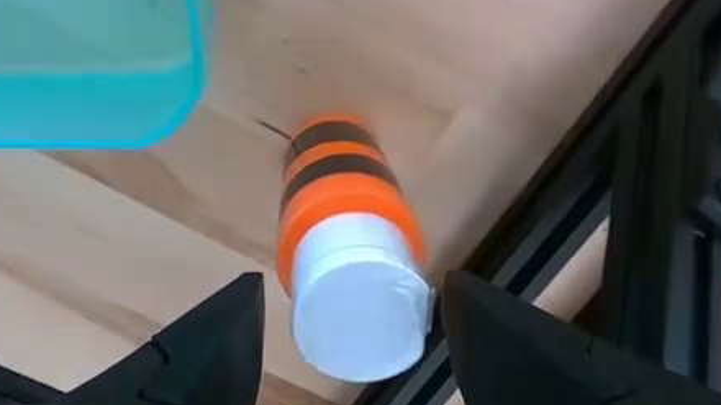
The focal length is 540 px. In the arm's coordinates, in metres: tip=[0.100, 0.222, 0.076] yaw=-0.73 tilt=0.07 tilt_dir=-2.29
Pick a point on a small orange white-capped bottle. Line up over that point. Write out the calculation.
Small orange white-capped bottle: at (348, 259)
Going straight down, the gripper lands at: (366, 300)
Gap right in the image: about -0.004 m
Gap up in the image: about 0.015 m
Image right, in the arm's axes = (cos(yaw), sin(yaw)) = (cos(-0.73), sin(-0.73)) = (0.745, -0.667)
Image up, in the arm's axes = (-sin(yaw), cos(yaw)) = (0.667, 0.745)
Move = gap right * image right + gap up * image up = -0.004 * (0.745, -0.667) + 0.015 * (0.667, 0.745) = (0.007, 0.014) m
Goal = tip + move = (0.100, 0.222) + (0.007, 0.014) = (0.107, 0.236) m
Distance to move = sqrt(0.007^2 + 0.014^2) = 0.016 m
Lined up already (within 0.02 m)? 0.016 < 0.02, so yes
